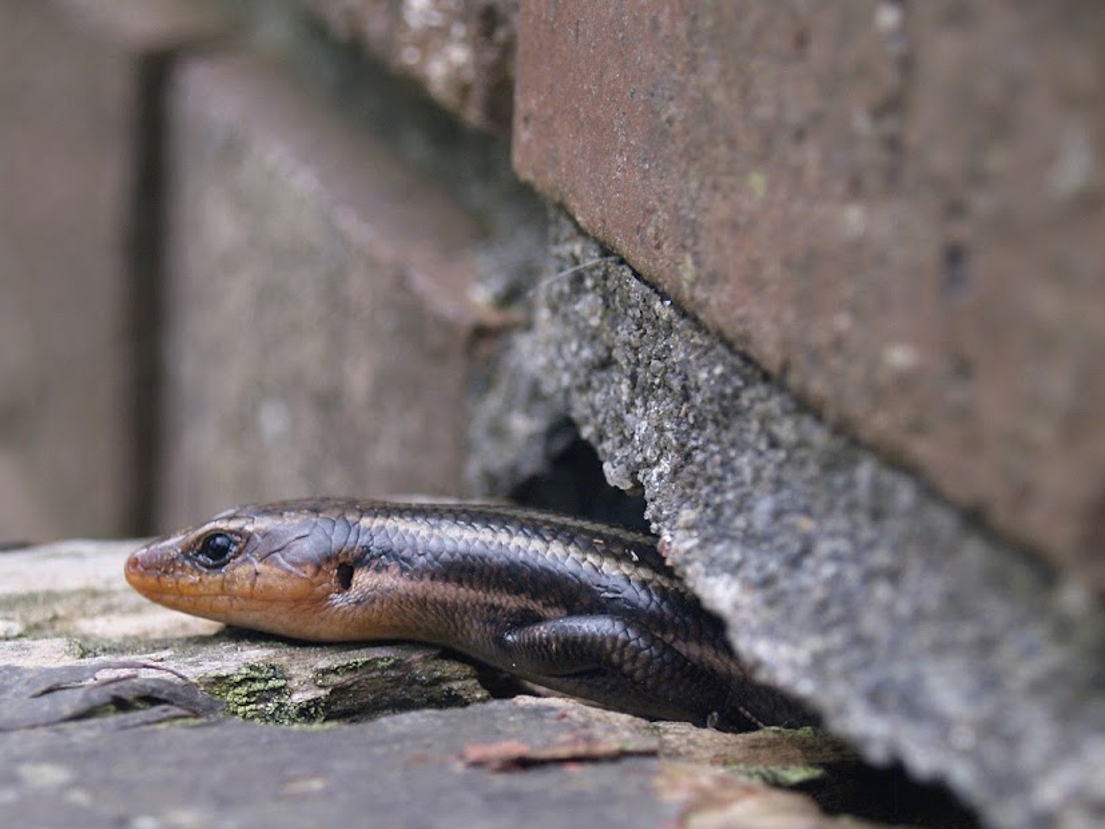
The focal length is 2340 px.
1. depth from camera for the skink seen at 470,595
Roughly 218 mm from the viewpoint.
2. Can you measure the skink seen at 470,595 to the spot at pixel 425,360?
It's about 46 mm.
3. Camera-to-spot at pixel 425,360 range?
Maybe 256 mm.
